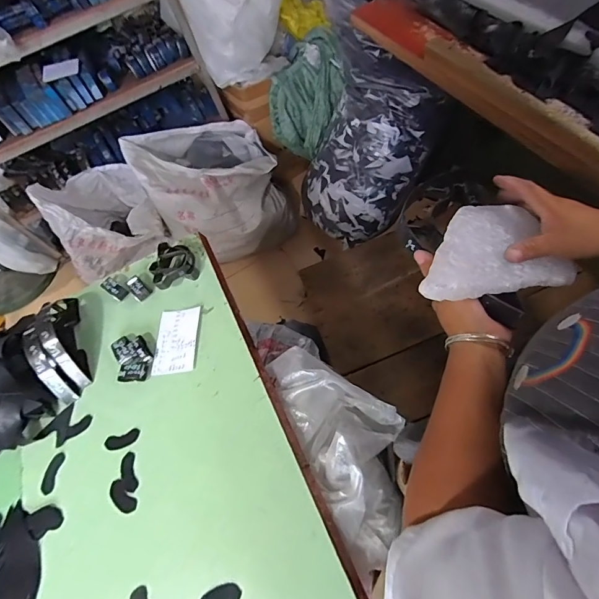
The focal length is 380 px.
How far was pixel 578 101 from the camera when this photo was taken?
61.0cm

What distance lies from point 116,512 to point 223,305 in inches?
17.43

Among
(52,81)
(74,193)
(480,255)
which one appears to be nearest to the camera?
(480,255)

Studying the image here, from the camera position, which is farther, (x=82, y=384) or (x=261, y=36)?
(x=261, y=36)

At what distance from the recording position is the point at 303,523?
0.691 metres

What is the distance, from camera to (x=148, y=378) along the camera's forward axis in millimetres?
881

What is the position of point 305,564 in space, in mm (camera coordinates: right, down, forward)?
(13, 435, 669)

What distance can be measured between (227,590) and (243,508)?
0.114 m

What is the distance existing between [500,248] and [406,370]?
1.079 meters

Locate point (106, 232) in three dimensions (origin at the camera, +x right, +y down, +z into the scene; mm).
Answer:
(-764, -275, 1539)

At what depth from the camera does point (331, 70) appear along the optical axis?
5.117ft

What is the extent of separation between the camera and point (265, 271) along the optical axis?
1.753m

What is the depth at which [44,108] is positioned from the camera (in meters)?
1.400

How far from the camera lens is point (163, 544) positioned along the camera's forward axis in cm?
73.4

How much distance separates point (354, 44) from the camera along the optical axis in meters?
1.164

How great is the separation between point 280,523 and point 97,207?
1.583 m

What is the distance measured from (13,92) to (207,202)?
2.493 ft

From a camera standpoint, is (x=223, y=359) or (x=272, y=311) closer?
(x=223, y=359)

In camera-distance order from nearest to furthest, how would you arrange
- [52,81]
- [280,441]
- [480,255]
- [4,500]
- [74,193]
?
[480,255]
[280,441]
[4,500]
[52,81]
[74,193]

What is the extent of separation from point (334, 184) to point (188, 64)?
770 millimetres

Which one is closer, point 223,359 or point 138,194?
point 223,359

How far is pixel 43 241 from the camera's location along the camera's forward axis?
1883 mm

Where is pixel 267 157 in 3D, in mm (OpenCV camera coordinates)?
(-142, -657, 1686)
